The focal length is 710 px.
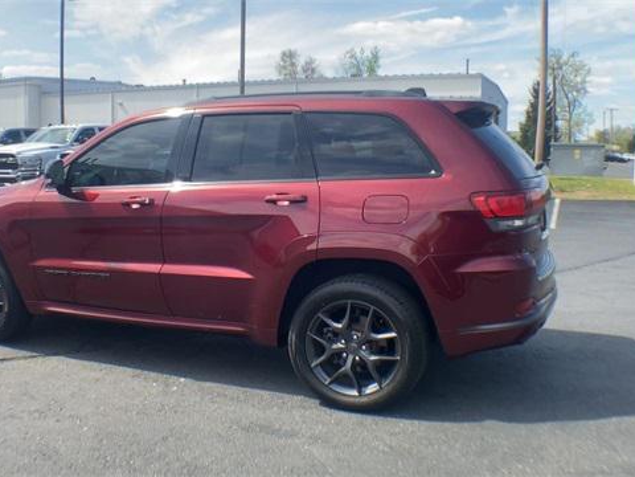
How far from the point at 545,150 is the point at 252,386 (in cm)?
2137

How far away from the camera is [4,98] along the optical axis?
61928 millimetres

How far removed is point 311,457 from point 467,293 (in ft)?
4.07

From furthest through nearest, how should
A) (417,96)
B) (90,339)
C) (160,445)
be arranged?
(90,339) > (417,96) > (160,445)

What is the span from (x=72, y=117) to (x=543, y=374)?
57.7 metres

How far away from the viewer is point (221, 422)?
4.04 m

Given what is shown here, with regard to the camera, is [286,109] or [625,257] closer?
[286,109]

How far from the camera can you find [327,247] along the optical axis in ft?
13.6

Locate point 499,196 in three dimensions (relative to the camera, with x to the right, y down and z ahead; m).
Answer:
(1.01, -0.23, 4.02)

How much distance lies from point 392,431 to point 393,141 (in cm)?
167

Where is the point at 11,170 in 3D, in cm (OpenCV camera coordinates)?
(-720, -160, 1656)

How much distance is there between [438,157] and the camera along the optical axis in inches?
163

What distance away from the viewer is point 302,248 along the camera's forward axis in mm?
4207

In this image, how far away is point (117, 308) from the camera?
491 centimetres

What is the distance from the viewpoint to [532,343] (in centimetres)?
563

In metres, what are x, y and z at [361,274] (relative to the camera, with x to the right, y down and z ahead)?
(0.26, 0.21, 4.24)

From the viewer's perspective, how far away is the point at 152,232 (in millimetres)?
4674

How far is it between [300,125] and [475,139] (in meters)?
1.08

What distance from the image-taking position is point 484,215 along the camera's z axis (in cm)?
399

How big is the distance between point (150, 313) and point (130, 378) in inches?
17.9

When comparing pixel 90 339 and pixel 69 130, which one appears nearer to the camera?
pixel 90 339

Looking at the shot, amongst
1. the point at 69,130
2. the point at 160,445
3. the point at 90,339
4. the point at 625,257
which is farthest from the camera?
the point at 69,130

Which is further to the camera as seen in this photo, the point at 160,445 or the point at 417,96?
the point at 417,96
